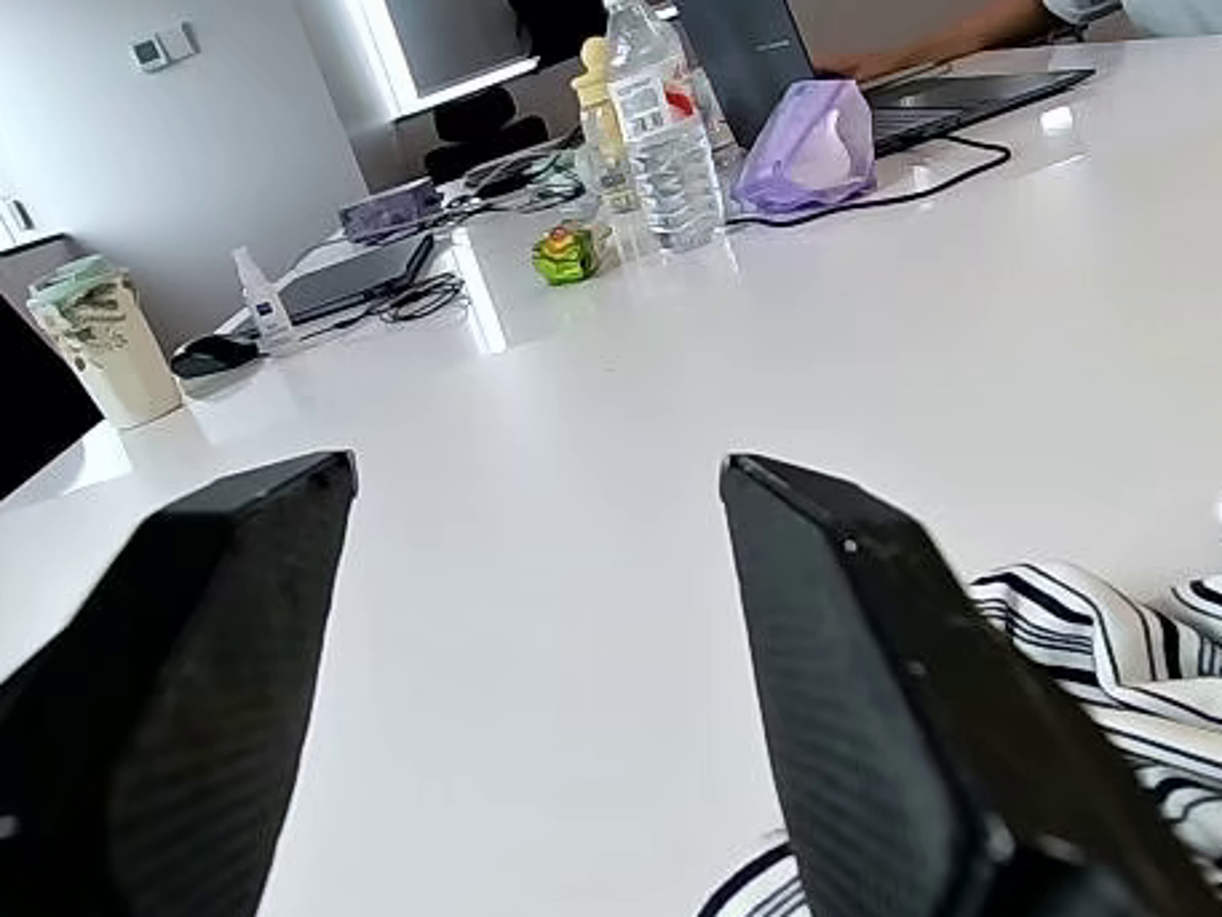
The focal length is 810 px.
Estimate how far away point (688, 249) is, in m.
0.705
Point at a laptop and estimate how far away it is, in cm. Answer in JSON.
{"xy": [760, 9], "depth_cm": 80.0}
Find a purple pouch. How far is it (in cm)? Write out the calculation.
Position in the image: (803, 148)
Edges: (749, 153), (874, 142)
Size in the image = sqrt((874 - 749)**2 + (153 - 142)**2) = 125 px
True size ~ 10.5 cm
Distance from the camera = focal length * true size / size in the image = 810 * 10.5 / 125 = 68.0 cm
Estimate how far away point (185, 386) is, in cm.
86.9
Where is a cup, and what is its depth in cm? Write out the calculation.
Position in the image: (105, 330)
Edges: (64, 265), (143, 423)
Size in the image = sqrt((143 - 64)**2 + (423 - 265)**2) = 177 px
True size ~ 15.7 cm
Distance from the camera = focal length * true size / size in the image = 810 * 15.7 / 177 = 71.8 cm
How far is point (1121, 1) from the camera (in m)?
0.941
